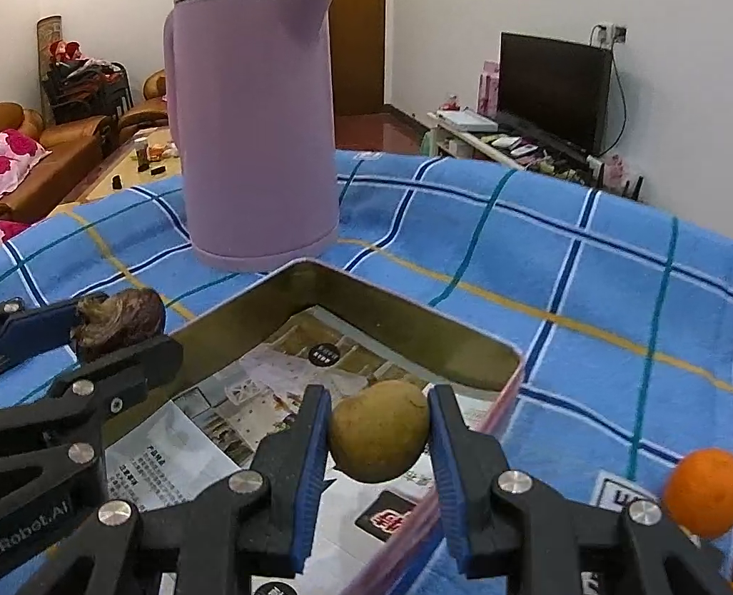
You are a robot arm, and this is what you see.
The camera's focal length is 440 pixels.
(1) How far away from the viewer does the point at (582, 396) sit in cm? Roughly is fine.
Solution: From the lens, the point at (582, 396) is about 23 centimetres away.
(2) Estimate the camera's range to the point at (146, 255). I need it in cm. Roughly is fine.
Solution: Relative to the camera, the point at (146, 255) sits at a depth of 36 centimetres.
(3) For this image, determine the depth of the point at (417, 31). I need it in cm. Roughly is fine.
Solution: The estimated depth of the point at (417, 31) from the camera is 322 centimetres.
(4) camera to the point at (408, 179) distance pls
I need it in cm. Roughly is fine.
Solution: Looking through the camera, the point at (408, 179) is about 40 centimetres away.
